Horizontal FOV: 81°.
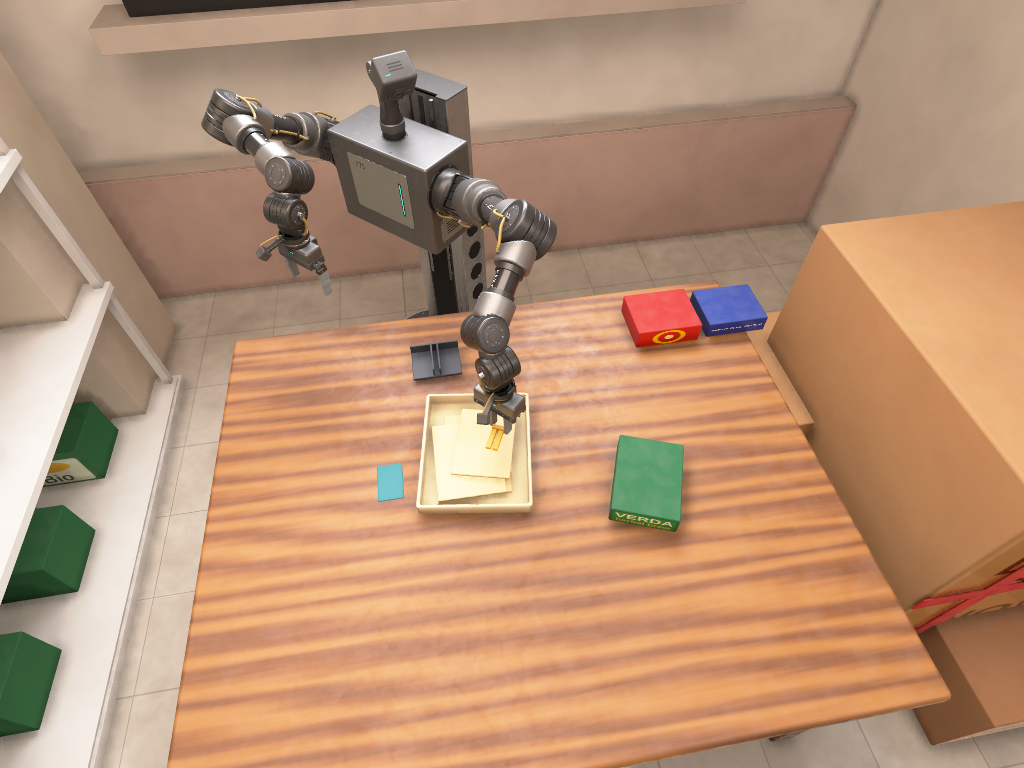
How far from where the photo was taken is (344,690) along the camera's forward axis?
113.8 cm

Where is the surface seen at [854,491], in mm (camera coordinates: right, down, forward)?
(911, 286, 1600)

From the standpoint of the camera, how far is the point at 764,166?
9.480 ft

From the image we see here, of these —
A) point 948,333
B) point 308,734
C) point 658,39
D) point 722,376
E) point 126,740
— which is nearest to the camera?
point 308,734

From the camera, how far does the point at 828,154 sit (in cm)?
289.8

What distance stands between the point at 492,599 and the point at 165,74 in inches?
90.95

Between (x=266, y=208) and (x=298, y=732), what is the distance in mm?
1067

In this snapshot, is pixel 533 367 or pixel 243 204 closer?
pixel 533 367

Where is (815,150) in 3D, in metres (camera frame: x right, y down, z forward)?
(1.447, -1.113, 2.868)

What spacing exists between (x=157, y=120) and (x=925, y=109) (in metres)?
3.040

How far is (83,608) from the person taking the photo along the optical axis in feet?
6.317

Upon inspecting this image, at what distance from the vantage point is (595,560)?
4.236ft

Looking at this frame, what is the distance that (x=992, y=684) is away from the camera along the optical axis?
1.531 metres

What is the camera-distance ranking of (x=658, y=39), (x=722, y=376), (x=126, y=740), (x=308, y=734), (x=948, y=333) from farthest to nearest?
(x=658, y=39), (x=126, y=740), (x=722, y=376), (x=948, y=333), (x=308, y=734)

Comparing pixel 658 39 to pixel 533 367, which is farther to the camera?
pixel 658 39

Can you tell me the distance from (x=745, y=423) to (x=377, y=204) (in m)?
1.158

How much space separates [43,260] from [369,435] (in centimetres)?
131.0

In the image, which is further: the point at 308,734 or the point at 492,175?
the point at 492,175

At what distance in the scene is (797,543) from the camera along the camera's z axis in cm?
131.0

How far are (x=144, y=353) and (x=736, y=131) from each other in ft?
8.784

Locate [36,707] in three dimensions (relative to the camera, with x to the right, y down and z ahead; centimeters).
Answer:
(-135.4, 92.1, 171.3)

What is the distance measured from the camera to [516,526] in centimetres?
134.2

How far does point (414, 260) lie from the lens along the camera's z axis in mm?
2973
